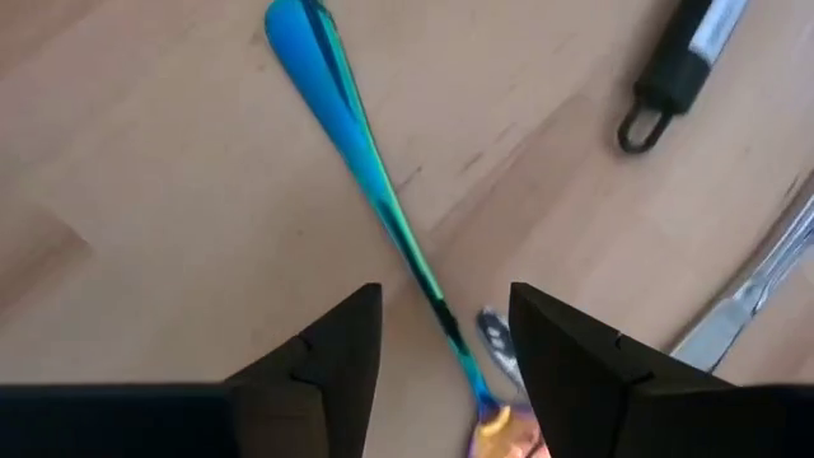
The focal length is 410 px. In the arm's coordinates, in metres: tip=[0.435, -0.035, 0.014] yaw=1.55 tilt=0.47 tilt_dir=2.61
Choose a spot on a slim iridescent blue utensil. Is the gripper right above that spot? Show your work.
Slim iridescent blue utensil: at (300, 29)
Where the gripper would land: (430, 298)
Gap right in the picture ≈ -0.039 m
Gap up in the picture ≈ 0.077 m
Picture right, in the arm's axes = (cos(yaw), sin(yaw)) = (cos(1.55), sin(1.55)) = (0.021, 1.000)
Picture up, in the arm's axes = (-sin(yaw), cos(yaw)) = (-1.000, 0.021)
Move = gap right × picture right + gap up × picture up = -0.039 × (0.021, 1.000) + 0.077 × (-1.000, 0.021) = (-0.078, -0.037) m
Target = tip + move = (0.435, -0.035) + (-0.078, -0.037) = (0.357, -0.072) m
Distance to move = √((-0.078)² + (-0.037)²) = 0.086 m
Lined up (within 0.02 m)? 0.086 ≥ 0.02, so no
